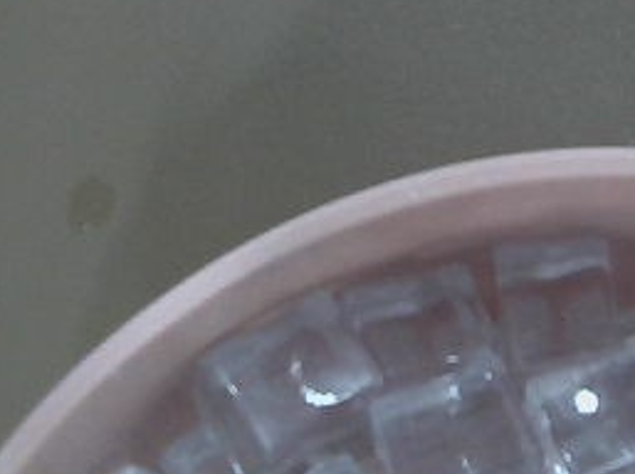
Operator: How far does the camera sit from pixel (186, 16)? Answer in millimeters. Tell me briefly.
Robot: Pixel (186, 16) sits 251 mm from the camera.
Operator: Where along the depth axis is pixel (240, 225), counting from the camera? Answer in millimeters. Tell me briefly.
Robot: The depth of pixel (240, 225) is 252 mm.
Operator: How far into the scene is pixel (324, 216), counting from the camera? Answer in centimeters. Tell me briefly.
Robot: Pixel (324, 216) sits 15.2 cm from the camera.
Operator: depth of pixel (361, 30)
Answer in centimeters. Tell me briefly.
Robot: Along the camera's viewing axis, pixel (361, 30) is 24.7 cm out.
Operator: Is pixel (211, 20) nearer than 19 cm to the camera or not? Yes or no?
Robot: No.
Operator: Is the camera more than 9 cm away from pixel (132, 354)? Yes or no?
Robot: Yes.
